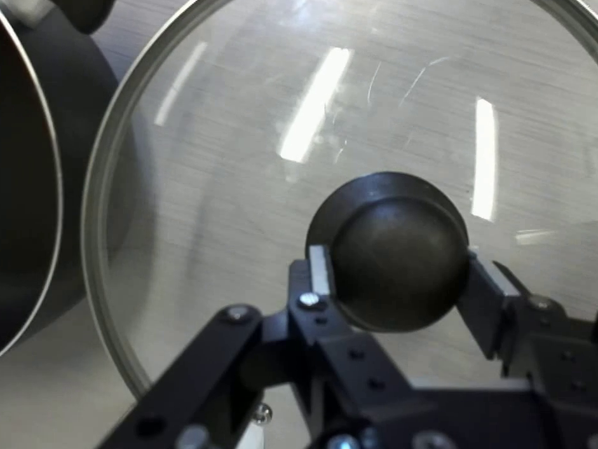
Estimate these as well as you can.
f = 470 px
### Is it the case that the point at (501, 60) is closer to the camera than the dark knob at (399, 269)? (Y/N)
N.

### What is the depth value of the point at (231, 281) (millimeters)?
Roughly 332 mm.

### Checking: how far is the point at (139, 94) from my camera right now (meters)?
Roughly 0.207 m.

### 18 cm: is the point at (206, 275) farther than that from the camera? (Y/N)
Y.

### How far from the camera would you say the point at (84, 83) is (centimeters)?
Roughly 23.7 cm.

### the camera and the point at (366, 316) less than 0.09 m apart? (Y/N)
N.

